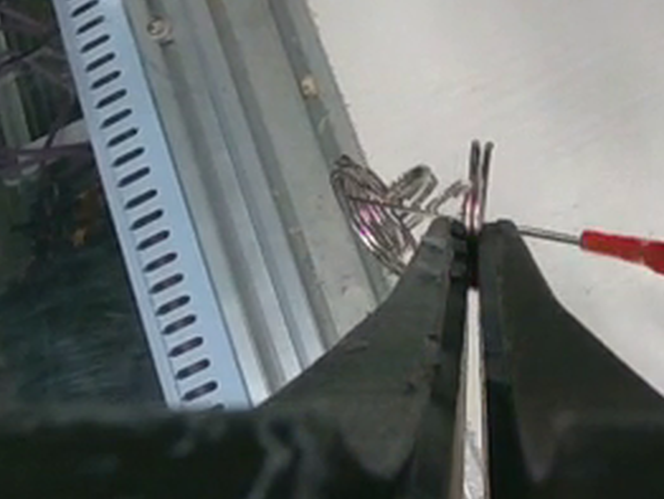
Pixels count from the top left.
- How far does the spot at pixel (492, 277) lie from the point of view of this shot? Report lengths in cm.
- 11.5 centimeters.
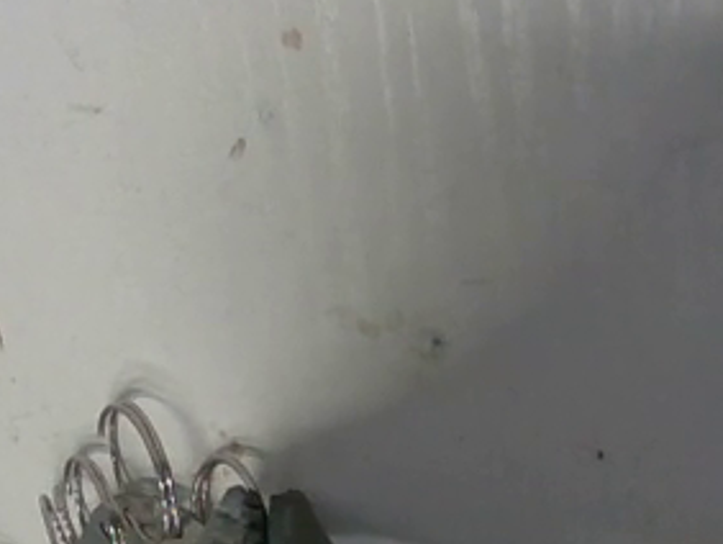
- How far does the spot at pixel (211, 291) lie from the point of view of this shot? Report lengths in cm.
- 13.9 centimeters.
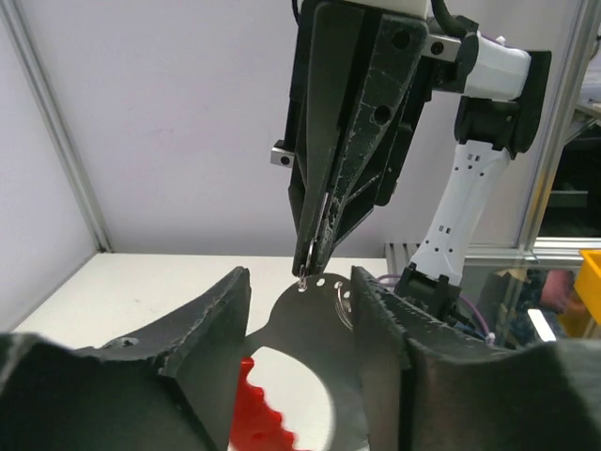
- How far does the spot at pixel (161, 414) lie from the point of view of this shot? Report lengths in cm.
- 6.2 centimeters.
